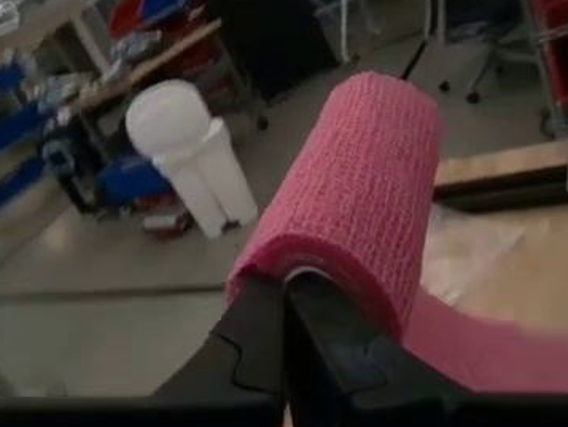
Q: Could you estimate how far the surface at (501, 161) is from the camera? A rough figure will do. Say it as you would aloud.
A: Eighty-six centimetres
Q: what is distance of the surface at (474, 235) to the camera
A rough figure will do. Say it as you would aloud.
A: Seventy-four centimetres
Q: Estimate depth: the surface at (326, 239). A rough figure will do. Say it as you would aloud.
A: Ten centimetres
Q: By how much does the camera's distance to the surface at (172, 360) exceed its distance to the surface at (409, 301)? A rough figure will do. Say it as you would aloud.
A: Two hundred eight centimetres
Q: Could you check if the surface at (212, 257) is closer to the camera than 100 centimetres? Return a boolean.
A: False
Q: How far from the camera would you say the surface at (85, 201) is? A rough figure will do. Say it as you would aloud.
A: Four hundred six centimetres
Q: Estimate the distance that separates the surface at (85, 201) and the surface at (474, 235). A rough figure will do. Say it as you would aloud.
A: Three hundred eighty-two centimetres
